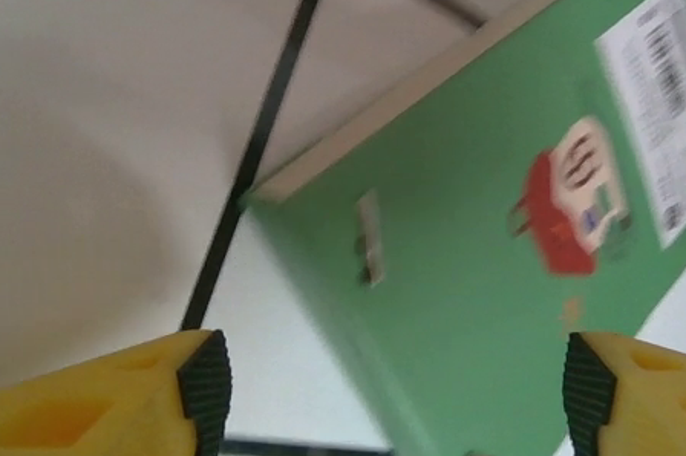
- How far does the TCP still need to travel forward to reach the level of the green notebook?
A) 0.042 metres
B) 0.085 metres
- A)
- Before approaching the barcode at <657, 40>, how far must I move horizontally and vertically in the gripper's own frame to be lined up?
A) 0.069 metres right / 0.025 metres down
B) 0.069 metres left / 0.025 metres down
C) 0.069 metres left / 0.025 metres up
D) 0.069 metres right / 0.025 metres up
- D)
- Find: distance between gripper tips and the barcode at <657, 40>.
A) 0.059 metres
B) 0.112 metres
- B)
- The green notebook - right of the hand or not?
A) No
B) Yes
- B)
